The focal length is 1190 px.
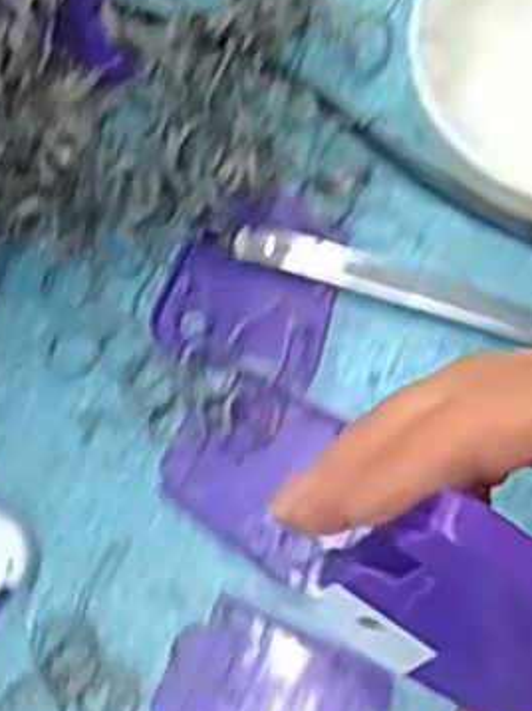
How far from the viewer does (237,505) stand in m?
0.35

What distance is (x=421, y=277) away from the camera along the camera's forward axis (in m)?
0.37

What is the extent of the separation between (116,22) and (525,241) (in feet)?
0.46

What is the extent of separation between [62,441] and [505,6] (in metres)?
0.20

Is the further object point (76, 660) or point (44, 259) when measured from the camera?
point (44, 259)

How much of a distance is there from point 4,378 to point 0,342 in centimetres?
1.2

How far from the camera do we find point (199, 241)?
1.223 ft

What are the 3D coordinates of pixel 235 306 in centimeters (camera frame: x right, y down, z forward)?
(-1.0, -1.5, 36.7)

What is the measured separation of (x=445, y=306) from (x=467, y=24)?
93 millimetres

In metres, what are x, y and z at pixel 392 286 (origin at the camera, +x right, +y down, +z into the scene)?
(0.038, -0.021, 0.365)

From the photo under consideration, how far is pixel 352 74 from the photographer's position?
15.43 inches

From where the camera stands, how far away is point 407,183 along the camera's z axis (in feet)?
1.24

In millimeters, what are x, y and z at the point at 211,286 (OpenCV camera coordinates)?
(-17, -21, 371)

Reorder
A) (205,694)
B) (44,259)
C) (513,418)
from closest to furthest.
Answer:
(513,418), (205,694), (44,259)

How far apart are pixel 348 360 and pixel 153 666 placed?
108mm

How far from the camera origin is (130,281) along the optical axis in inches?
14.76

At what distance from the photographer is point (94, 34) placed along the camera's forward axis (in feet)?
1.17

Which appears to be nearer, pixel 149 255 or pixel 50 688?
pixel 50 688

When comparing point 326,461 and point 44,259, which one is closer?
point 326,461

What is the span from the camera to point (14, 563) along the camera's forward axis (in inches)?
13.21

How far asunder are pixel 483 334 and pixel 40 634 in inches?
6.21

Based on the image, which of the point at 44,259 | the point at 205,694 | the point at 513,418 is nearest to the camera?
the point at 513,418

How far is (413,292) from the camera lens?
364 mm
